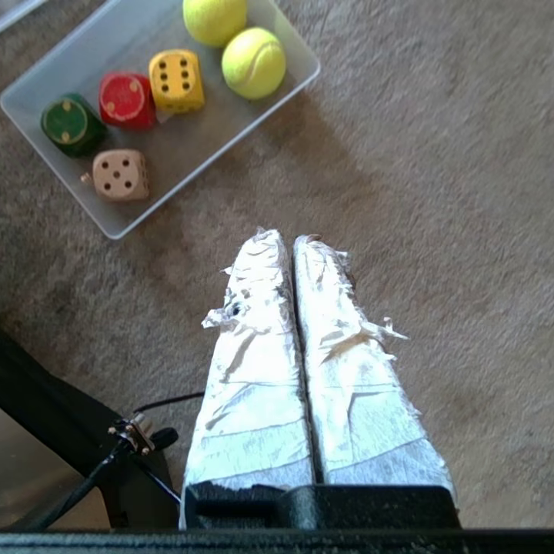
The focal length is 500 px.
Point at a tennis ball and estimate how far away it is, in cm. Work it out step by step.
Pixel: (255, 52)
Endpoints: (230, 88), (278, 40)
Size in the image = sqrt((278 - 230)^2 + (88 - 40)^2) = 68 px
Actual size ≈ 6.4 cm
Depth = focal length * actual size / size in the image = 500 * 6.4 / 68 = 47.1 cm
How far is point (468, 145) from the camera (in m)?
0.542
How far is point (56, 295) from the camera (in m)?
0.572
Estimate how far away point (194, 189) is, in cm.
55.5
